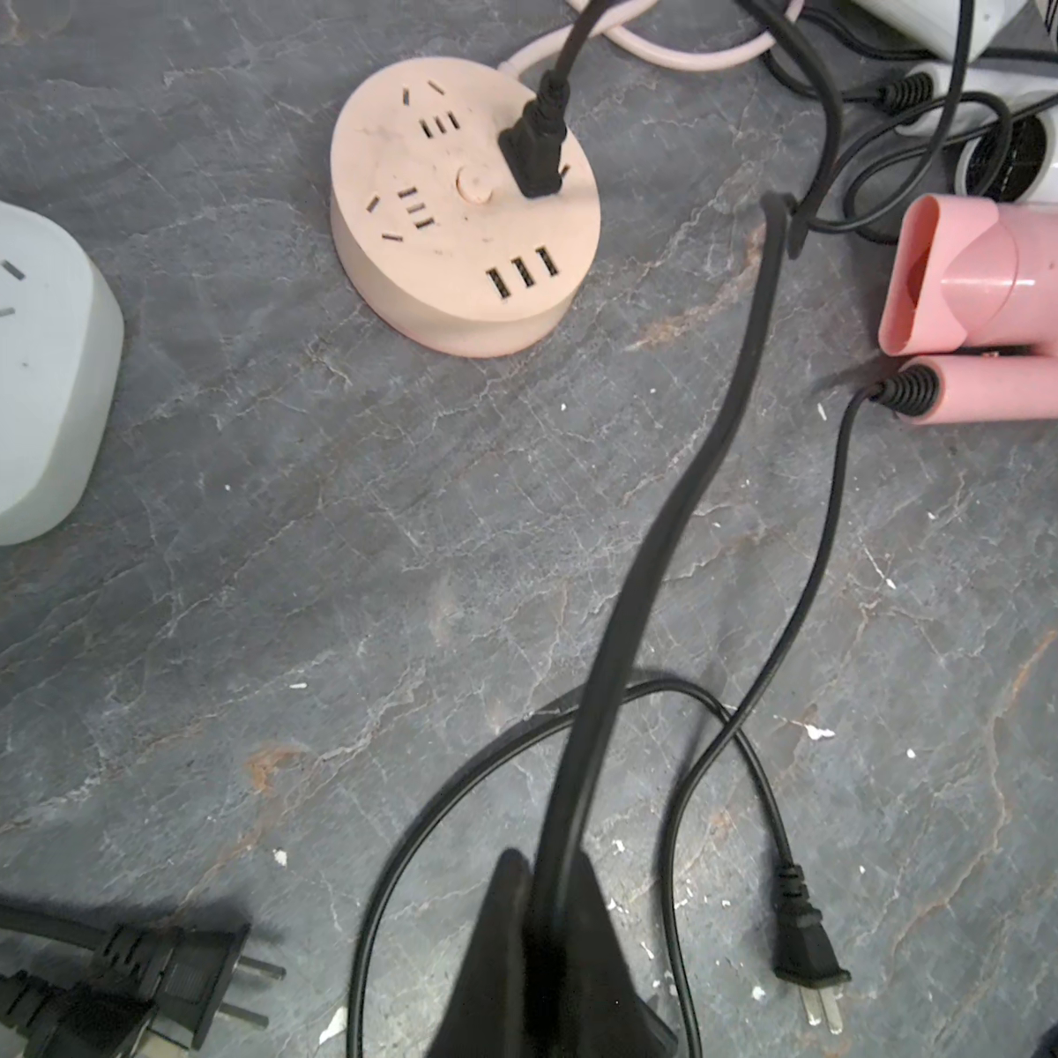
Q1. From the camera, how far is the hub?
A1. 0.224 m

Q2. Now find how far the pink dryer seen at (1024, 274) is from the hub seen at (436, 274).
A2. 0.284 m

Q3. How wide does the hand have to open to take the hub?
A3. 0.108 m

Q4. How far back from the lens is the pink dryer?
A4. 0.289 m

